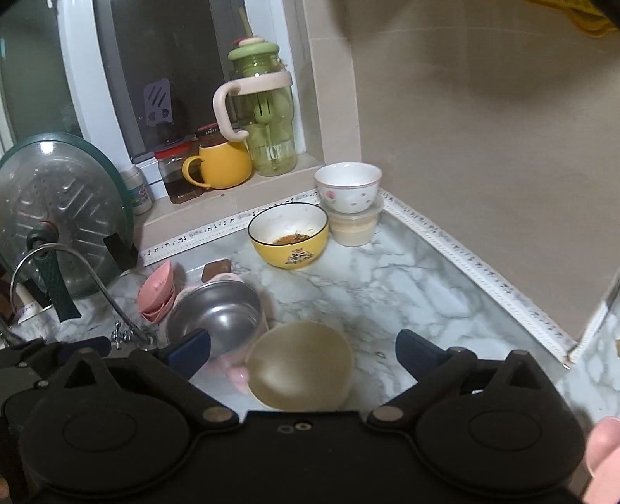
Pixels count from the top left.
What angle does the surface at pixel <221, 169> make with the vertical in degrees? Around 1°
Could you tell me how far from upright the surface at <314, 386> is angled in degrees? Around 85°
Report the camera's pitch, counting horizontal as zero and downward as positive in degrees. Around 37°
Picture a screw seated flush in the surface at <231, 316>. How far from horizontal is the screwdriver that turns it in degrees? Around 32°
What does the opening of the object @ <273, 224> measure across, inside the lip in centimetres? Around 12 centimeters
